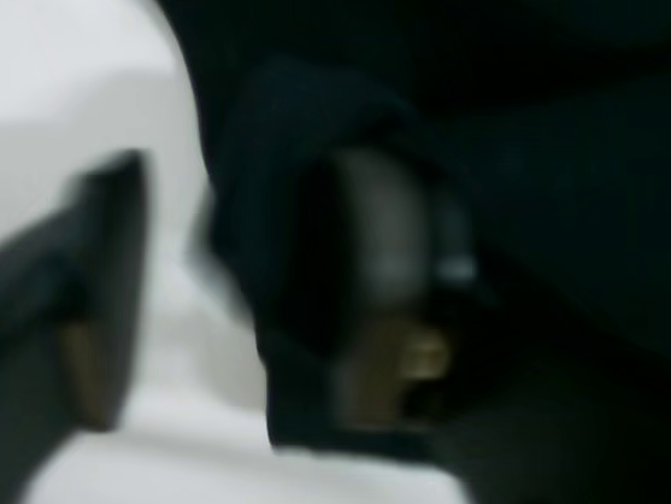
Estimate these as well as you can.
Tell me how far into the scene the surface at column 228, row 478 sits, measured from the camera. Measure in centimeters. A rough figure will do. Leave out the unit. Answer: 21
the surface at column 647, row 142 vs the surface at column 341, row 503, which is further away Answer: surface at column 341, row 503
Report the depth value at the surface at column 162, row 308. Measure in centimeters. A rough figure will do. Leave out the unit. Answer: 19
